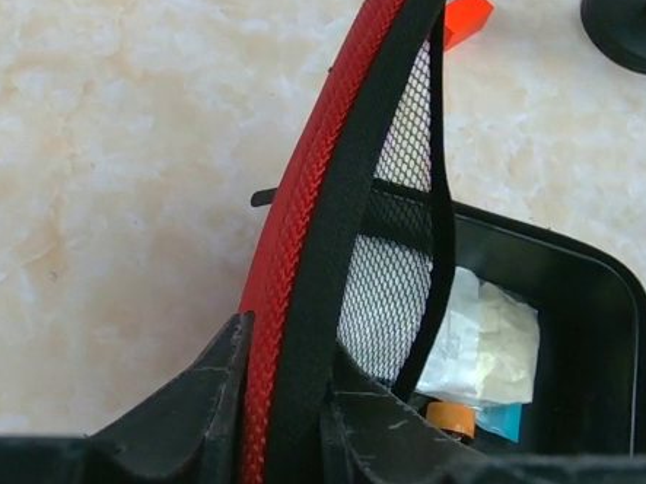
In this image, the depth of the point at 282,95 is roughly 49.3 cm.
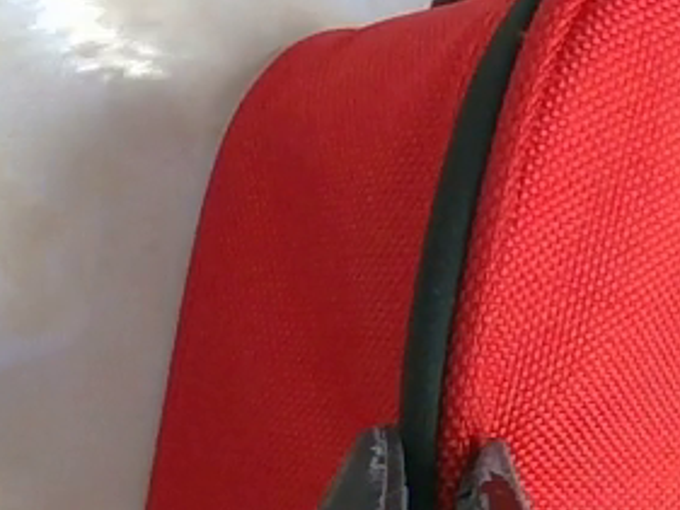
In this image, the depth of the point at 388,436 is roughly 13.4 cm.
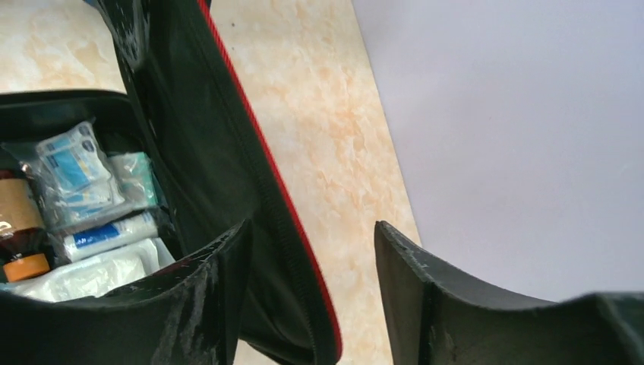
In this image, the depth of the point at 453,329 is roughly 7.0 cm.
